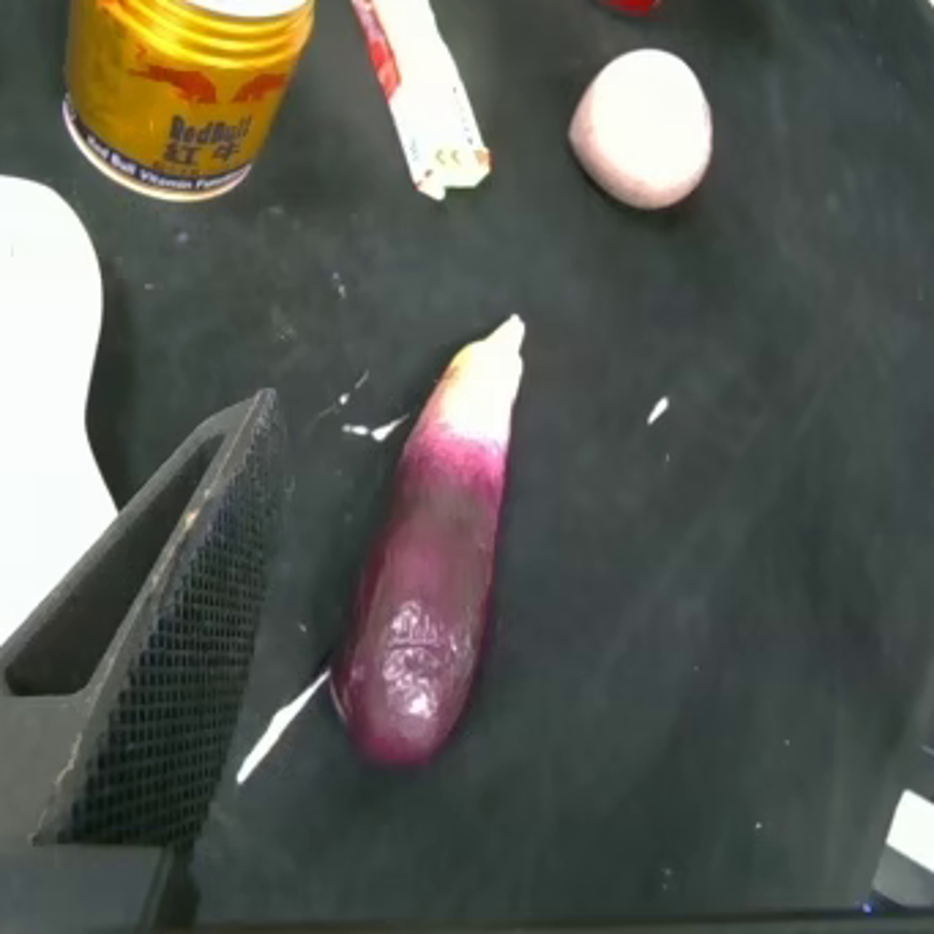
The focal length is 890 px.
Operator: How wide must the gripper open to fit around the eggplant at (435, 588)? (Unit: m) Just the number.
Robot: 0.03
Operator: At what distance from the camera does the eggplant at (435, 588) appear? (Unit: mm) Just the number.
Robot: 259
